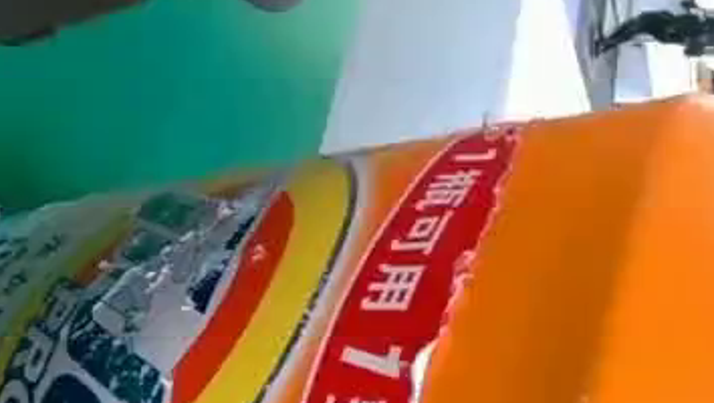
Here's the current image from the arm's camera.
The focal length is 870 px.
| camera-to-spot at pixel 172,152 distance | 573 mm. |
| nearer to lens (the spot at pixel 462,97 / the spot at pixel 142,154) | The spot at pixel 142,154. |
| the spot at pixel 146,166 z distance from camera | 549 mm. |
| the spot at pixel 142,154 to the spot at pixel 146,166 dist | 8 mm. |
